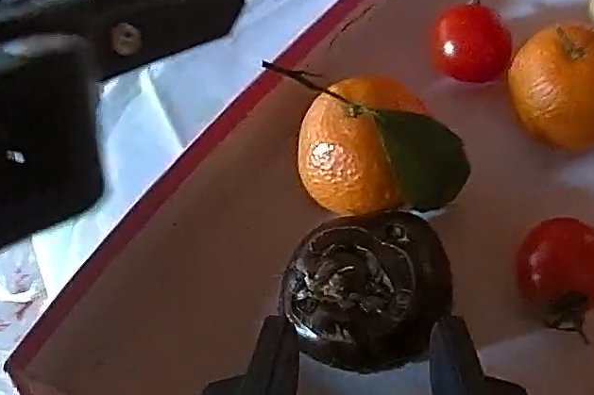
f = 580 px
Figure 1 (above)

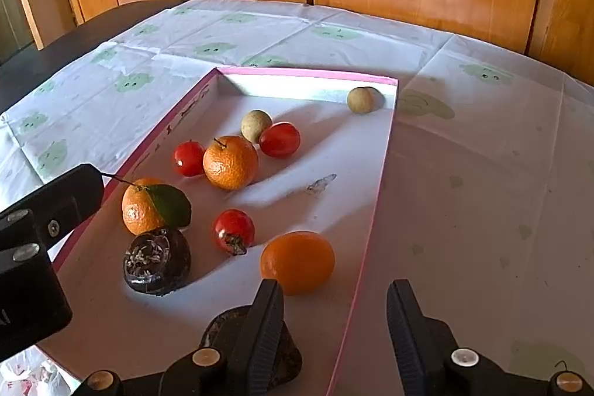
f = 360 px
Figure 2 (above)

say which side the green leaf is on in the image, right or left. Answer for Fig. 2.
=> left
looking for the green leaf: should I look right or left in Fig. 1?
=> right
